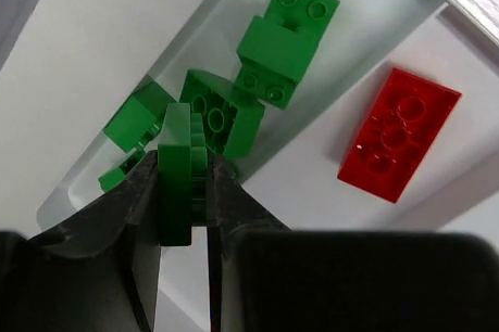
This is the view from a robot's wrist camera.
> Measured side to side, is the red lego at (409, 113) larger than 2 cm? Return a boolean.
true
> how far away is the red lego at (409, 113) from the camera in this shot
approximately 20.3 cm
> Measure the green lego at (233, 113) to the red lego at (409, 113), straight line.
approximately 8.6 cm
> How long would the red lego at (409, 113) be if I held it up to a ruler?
approximately 6.2 cm
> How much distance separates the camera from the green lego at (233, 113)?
approximately 22.6 cm
